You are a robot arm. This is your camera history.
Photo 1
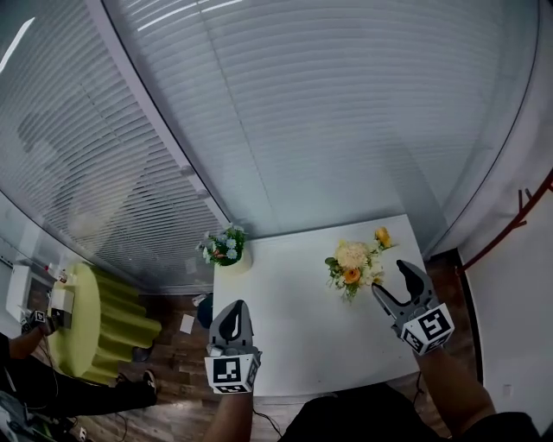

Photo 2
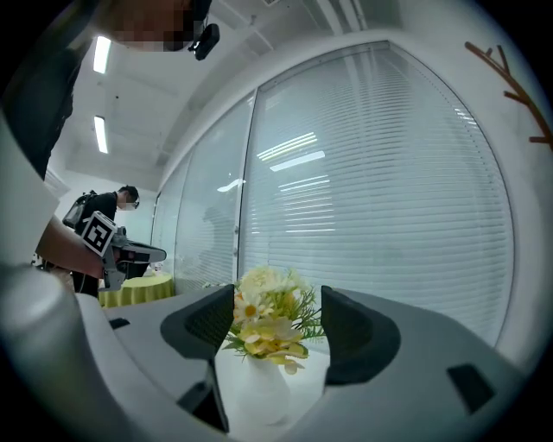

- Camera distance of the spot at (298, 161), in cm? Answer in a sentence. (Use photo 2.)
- The spot at (298, 161) has a depth from the camera of 47.8 cm.
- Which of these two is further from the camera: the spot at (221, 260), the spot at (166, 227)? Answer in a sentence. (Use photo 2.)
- Checking the spot at (221, 260) against the spot at (166, 227), the farther from the camera turns out to be the spot at (166, 227).
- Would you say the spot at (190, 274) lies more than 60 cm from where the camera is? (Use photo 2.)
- yes
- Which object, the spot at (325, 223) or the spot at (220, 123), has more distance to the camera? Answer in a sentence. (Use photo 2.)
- Of the spot at (325, 223) and the spot at (220, 123), the one farther from the camera is the spot at (220, 123).
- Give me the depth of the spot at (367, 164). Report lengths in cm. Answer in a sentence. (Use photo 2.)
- Along the camera's viewing axis, the spot at (367, 164) is 33.6 cm out.
